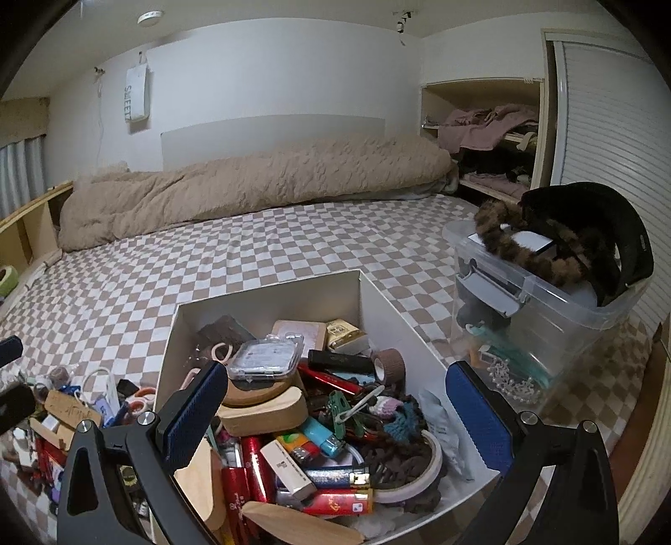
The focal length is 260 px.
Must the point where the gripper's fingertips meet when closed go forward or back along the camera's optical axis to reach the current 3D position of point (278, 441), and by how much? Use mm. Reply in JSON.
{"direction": "forward", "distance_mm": 61}

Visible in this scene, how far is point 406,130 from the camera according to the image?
1221mm

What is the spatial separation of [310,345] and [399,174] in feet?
2.90

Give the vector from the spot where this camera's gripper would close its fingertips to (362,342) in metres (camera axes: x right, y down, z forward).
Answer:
(0.031, 0.034, 0.204)

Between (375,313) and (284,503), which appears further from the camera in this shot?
(375,313)

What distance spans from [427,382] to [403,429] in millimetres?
59

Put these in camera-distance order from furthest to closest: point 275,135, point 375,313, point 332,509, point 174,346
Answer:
1. point 275,135
2. point 375,313
3. point 174,346
4. point 332,509

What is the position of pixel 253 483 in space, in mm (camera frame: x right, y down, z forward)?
(-70, 161, 161)

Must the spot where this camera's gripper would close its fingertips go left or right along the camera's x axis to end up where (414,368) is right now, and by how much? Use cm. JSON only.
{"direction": "right", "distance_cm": 8.1}

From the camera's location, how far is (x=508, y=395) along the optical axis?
0.849 feet

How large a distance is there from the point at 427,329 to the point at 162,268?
0.67 meters

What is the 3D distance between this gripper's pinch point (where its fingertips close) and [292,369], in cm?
12.1

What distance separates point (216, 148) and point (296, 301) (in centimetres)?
107.7

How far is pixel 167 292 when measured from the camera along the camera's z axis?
0.51 meters

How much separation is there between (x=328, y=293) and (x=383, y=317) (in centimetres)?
8.9

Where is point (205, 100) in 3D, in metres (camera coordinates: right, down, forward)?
(-0.619, -0.879, 0.853)

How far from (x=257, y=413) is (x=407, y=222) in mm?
766

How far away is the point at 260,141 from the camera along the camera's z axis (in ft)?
3.45

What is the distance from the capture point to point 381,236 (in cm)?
72.5

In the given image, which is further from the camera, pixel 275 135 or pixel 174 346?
pixel 275 135

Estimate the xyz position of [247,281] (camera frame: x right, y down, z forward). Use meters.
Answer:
(-0.199, -0.015, 0.545)

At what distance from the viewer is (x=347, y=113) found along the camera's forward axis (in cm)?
109.5

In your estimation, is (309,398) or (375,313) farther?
(375,313)

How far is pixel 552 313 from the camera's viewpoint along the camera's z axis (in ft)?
0.57

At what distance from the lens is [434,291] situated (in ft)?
1.65

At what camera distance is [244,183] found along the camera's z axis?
87.7 cm

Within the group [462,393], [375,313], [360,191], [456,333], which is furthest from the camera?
[360,191]
